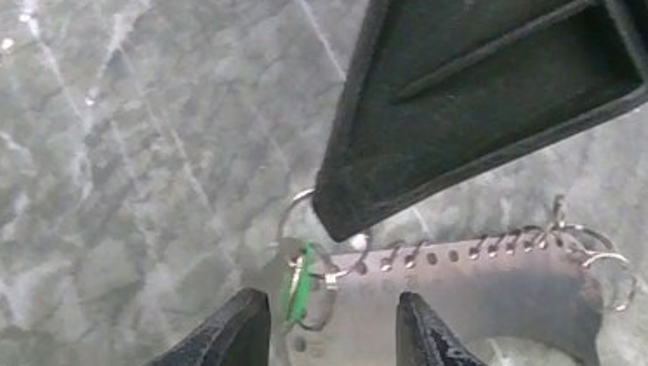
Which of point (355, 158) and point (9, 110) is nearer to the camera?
point (355, 158)

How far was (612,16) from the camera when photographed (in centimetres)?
14.3

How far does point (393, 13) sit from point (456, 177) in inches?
1.52

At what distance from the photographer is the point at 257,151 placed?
0.283 metres

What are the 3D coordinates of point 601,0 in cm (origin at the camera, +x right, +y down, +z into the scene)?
(5.4, -3.5, 14.3)

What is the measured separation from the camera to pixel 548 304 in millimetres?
280

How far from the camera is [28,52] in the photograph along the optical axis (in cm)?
27.9

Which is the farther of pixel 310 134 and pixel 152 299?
pixel 310 134

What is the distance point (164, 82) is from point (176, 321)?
3.70 inches

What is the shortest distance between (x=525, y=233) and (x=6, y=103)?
19.7 cm

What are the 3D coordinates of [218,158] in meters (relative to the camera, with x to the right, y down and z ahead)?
(-0.038, -0.009, 0.278)

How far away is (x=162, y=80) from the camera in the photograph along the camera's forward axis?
0.287 metres

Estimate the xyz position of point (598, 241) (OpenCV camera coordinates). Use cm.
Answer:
(11.3, 2.4, 30.3)

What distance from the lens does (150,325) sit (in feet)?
0.795

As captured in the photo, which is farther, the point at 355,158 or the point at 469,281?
the point at 469,281

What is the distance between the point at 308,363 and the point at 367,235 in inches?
2.19

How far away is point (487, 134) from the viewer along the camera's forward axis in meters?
0.166

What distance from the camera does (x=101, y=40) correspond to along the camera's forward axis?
28.9cm

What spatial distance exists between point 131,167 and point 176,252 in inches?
1.40

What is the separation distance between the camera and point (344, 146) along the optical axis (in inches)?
6.73

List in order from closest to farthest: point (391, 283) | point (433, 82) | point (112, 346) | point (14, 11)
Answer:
point (433, 82)
point (112, 346)
point (391, 283)
point (14, 11)

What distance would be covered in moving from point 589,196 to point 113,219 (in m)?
0.192

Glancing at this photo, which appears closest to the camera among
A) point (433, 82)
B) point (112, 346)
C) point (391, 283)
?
point (433, 82)
